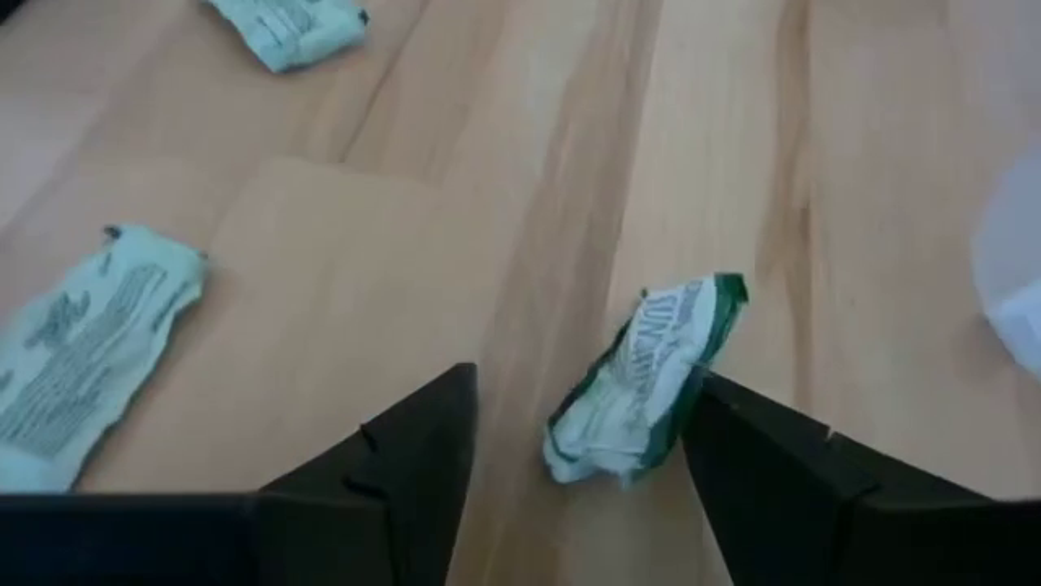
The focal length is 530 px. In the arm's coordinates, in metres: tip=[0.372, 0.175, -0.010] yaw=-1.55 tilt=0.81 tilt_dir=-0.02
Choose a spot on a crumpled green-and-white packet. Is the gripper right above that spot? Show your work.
Crumpled green-and-white packet: at (643, 383)
Going straight down, the gripper lands at: (573, 385)
Gap right in the picture ≈ 0.010 m
Gap up in the picture ≈ -0.005 m
Picture right, in the arm's axes = (cos(yaw), sin(yaw)) = (cos(-1.55), sin(-1.55)) = (0.021, -1.000)
Picture up, in the arm's axes = (-sin(yaw), cos(yaw)) = (1.000, 0.021)
Move = gap right · picture right + gap up · picture up = 0.010 · (0.021, -1.000) + (-0.005) · (1.000, 0.021) = (-0.005, -0.010) m
Target = tip + move = (0.372, 0.175) + (-0.005, -0.010) = (0.367, 0.165) m
Distance to move = √((-0.005)² + (-0.010)²) = 0.011 m
Lined up (within 0.02 m)? 0.011 < 0.02, so yes
